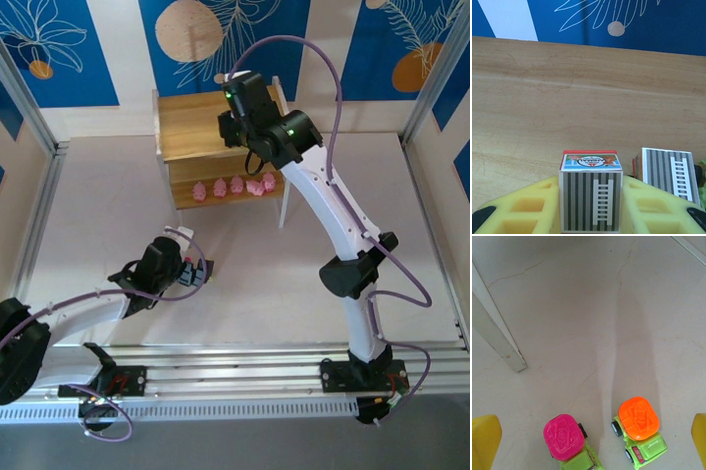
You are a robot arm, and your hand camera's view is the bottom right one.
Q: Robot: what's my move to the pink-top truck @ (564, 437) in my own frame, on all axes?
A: 2.1 cm left; 3.8 cm down; 2.4 cm forward
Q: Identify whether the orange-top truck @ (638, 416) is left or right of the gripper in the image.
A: Right
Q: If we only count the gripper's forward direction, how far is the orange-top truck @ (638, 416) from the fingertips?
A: 3.6 cm
